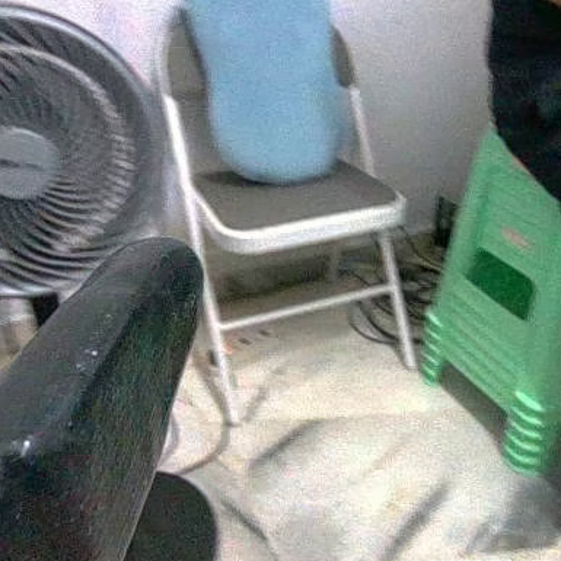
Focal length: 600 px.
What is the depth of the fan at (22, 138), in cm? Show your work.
Physical size ≈ 25.0 cm
Edges: (22, 6), (22, 296)
Apparent size = 296 − 6 = 290 px
Distance from the camera = focal length × physical size ÷ apparent size = 600 × 25.0 ÷ 290 = 51.7 cm
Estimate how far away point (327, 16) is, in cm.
116.2
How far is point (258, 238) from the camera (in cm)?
95.6
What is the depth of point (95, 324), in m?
0.068
